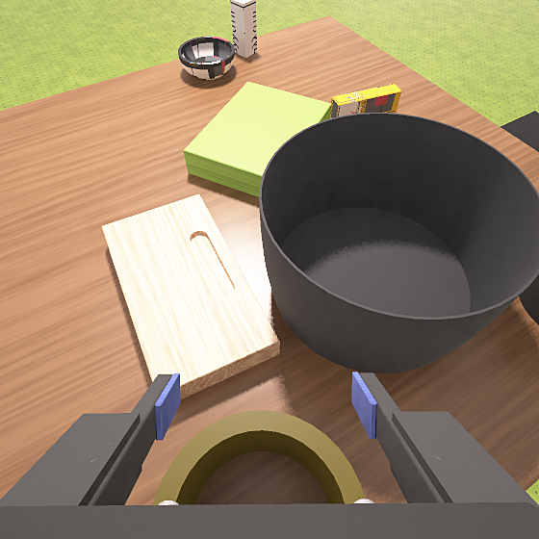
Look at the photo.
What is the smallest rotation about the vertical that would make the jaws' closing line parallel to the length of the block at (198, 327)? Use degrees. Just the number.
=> 64
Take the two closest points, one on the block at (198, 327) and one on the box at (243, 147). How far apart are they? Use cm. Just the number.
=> 3.5
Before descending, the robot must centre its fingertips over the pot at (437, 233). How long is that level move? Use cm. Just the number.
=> 13.8
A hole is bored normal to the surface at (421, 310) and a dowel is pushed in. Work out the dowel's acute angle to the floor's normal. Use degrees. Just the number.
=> 0
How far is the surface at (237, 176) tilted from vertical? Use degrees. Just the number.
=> 0
